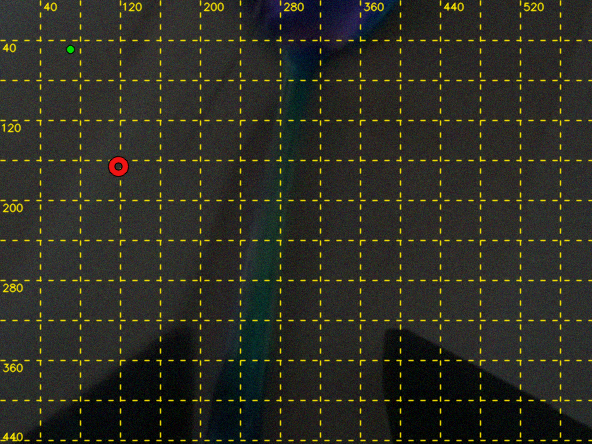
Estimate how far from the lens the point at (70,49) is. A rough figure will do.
About 6 in

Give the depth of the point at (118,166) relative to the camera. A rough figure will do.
About 5 in

